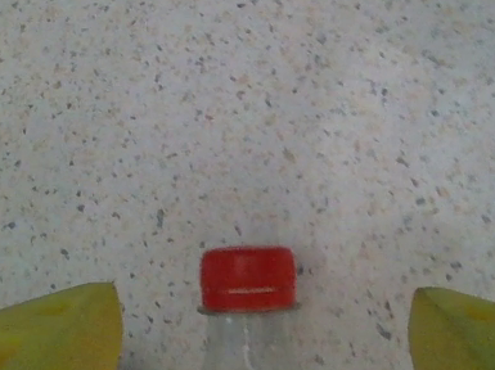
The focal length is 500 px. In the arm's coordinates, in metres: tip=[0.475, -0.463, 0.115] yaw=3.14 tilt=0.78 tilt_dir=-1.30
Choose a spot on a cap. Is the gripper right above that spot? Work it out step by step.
Cap: at (246, 278)
Spot straight below the gripper: (330, 291)
Error right in the picture ≈ -0.021 m
Error up in the picture ≈ 0.005 m
Picture right, in the arm's axes = (cos(yaw), sin(yaw)) = (cos(3.14), sin(3.14)) = (-1.000, 0.002)
Picture up, in the arm's axes = (-sin(yaw), cos(yaw)) = (-0.002, -1.000)
Move = error right × picture right + error up × picture up = -0.021 × (-1.000, 0.002) + 0.005 × (-0.002, -1.000) = (0.021, -0.005) m
New position = tip + move = (0.475, -0.463) + (0.021, -0.005) = (0.496, -0.468) m
Distance to move = √(0.021² + (-0.005)²) = 0.022 m
Lined up (within 0.02 m)? 0.022 ≥ 0.02, so no
